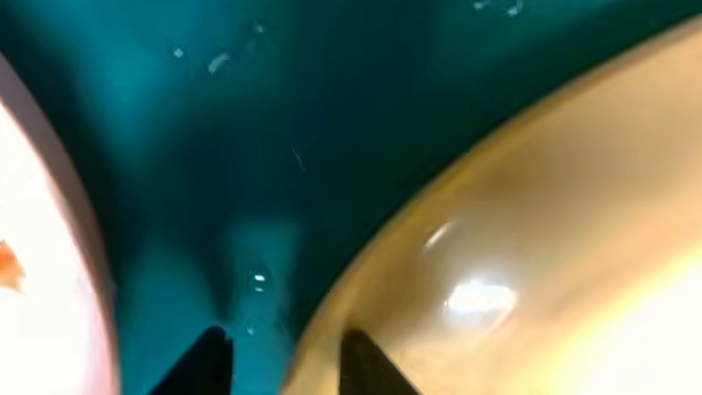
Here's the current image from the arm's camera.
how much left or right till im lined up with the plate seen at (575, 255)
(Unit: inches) right by 2.0 in
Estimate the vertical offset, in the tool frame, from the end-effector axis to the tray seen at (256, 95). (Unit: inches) up by 2.0 in
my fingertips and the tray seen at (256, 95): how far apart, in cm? 5.1 cm
